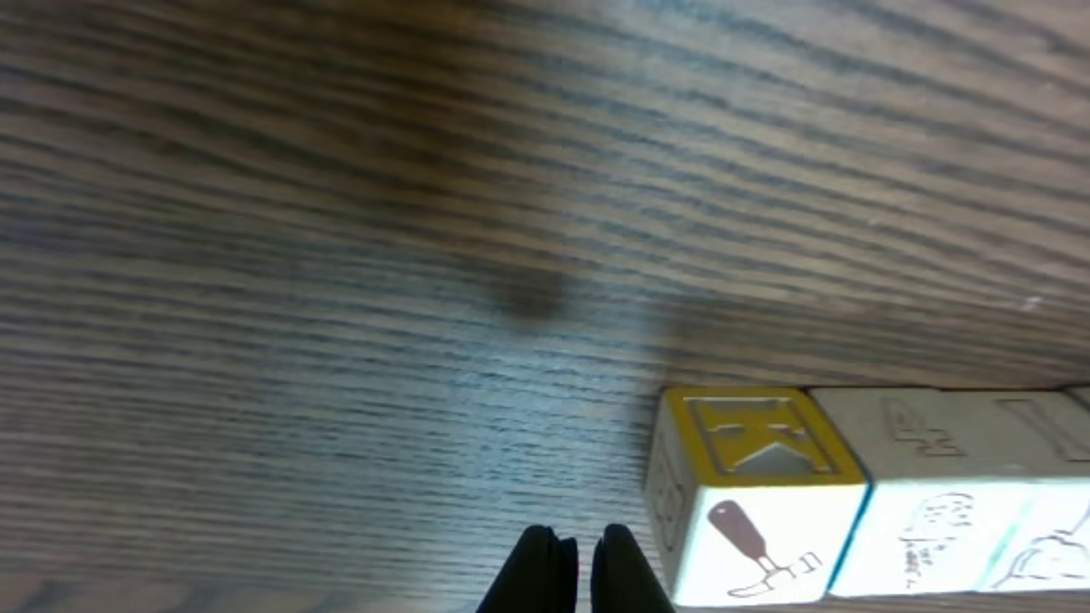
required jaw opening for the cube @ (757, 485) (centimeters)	4
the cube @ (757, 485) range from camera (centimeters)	10
